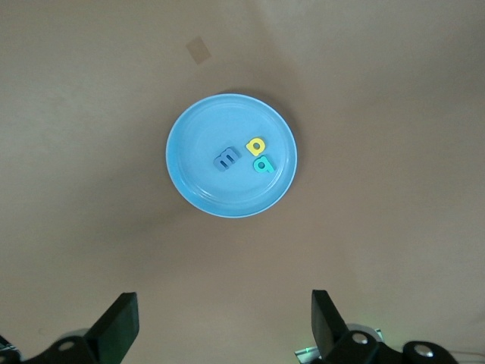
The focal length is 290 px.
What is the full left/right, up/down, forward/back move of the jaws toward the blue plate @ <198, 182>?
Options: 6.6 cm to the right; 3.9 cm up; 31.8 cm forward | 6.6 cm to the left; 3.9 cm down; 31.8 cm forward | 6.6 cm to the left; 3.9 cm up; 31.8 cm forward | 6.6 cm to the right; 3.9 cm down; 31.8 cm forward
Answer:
6.6 cm to the left; 3.9 cm up; 31.8 cm forward
